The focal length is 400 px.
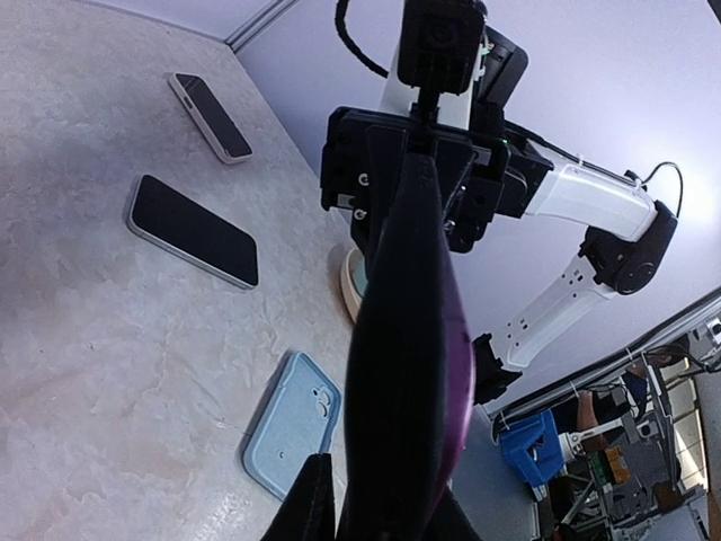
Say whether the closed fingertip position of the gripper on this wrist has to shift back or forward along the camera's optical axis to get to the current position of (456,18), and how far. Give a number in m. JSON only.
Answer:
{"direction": "forward", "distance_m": 0.047}

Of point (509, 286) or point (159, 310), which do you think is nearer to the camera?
point (159, 310)

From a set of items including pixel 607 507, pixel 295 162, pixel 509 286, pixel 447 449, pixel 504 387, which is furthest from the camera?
pixel 607 507

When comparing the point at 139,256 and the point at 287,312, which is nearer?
the point at 139,256

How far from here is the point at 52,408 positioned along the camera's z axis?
0.555 ft

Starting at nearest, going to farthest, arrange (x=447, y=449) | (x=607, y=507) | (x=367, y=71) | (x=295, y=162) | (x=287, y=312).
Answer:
(x=447, y=449) → (x=287, y=312) → (x=295, y=162) → (x=367, y=71) → (x=607, y=507)

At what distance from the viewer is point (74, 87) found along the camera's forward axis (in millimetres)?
287

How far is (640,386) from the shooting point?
0.724 metres

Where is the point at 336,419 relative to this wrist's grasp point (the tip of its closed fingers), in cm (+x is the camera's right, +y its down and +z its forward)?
(-2.7, 10.0, 29.2)

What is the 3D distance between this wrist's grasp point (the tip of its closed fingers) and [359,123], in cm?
16.3

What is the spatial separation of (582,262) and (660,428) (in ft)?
1.837

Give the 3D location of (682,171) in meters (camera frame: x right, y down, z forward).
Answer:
(0.631, -0.196, 0.590)

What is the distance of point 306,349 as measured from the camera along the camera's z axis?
42.1cm

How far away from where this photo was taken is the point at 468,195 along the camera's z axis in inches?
8.37

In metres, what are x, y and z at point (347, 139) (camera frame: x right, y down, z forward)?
(-0.008, -0.069, 0.201)

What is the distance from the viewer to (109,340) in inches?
8.93

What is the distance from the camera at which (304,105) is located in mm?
756

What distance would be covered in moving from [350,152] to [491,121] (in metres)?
0.113

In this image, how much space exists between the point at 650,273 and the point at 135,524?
56.1 centimetres

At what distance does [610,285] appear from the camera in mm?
442

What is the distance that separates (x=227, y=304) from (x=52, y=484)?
8.85 inches

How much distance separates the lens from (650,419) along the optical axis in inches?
28.44

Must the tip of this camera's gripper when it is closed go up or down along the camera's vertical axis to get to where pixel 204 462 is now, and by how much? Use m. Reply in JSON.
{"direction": "down", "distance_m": 0.083}

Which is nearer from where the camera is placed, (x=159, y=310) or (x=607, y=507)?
(x=159, y=310)

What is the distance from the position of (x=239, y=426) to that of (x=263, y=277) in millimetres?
175

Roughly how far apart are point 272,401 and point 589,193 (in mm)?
348

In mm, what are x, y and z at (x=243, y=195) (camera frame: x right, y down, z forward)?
(-144, -93, 467)
